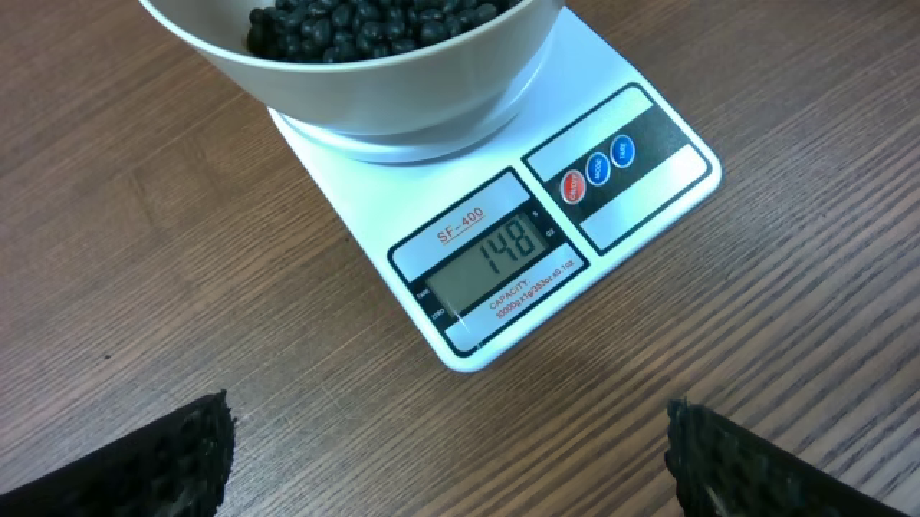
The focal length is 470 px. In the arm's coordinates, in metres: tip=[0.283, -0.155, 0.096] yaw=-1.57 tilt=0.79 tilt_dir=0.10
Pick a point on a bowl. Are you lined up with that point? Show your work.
Bowl: pixel (397, 94)
Going straight down, the gripper lands at: (483, 422)
Offset right in the image: about -0.022 m
Offset up in the image: about 0.097 m
Image right, in the arm's axes = (cos(yaw), sin(yaw)) = (cos(-1.57), sin(-1.57)) = (0.001, -1.000)
Image up, in the arm's axes = (-sin(yaw), cos(yaw)) = (1.000, 0.001)
Move = offset right * image right + offset up * image up = -0.022 * (0.001, -1.000) + 0.097 * (1.000, 0.001) = (0.097, 0.022) m
Target = tip + move = (0.283, -0.155) + (0.097, 0.022) = (0.380, -0.133) m
Length of the move = sqrt(0.097^2 + 0.022^2) = 0.099 m
Lined up (within 0.02 m)? 0.099 >= 0.02, so no
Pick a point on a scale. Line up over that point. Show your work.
Scale: pixel (496, 206)
Going straight down, the gripper lands at: (483, 422)
Offset right in the image: about 0.008 m
Offset up in the image: about 0.089 m
Image right, in the arm's axes = (cos(yaw), sin(yaw)) = (cos(-1.57), sin(-1.57)) = (0.001, -1.000)
Image up, in the arm's axes = (-sin(yaw), cos(yaw)) = (1.000, 0.001)
Move = offset right * image right + offset up * image up = 0.008 * (0.001, -1.000) + 0.089 * (1.000, 0.001) = (0.089, -0.008) m
Target = tip + move = (0.283, -0.155) + (0.089, -0.008) = (0.372, -0.163) m
Length of the move = sqrt(0.089^2 + (-0.008)^2) = 0.089 m
Lined up before moving (within 0.02 m)? 0.089 >= 0.02, so no
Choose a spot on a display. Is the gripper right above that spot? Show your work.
Display: pixel (506, 250)
Going straight down, the gripper lands at: (483, 422)
Offset right in the image: about 0.011 m
Offset up in the image: about 0.069 m
Image right, in the arm's axes = (cos(yaw), sin(yaw)) = (cos(-1.57), sin(-1.57)) = (0.001, -1.000)
Image up, in the arm's axes = (-sin(yaw), cos(yaw)) = (1.000, 0.001)
Move = offset right * image right + offset up * image up = 0.011 * (0.001, -1.000) + 0.069 * (1.000, 0.001) = (0.069, -0.011) m
Target = tip + move = (0.283, -0.155) + (0.069, -0.011) = (0.352, -0.166) m
Length of the move = sqrt(0.069^2 + (-0.011)^2) = 0.070 m
Lined up (within 0.02 m)? 0.070 >= 0.02, so no
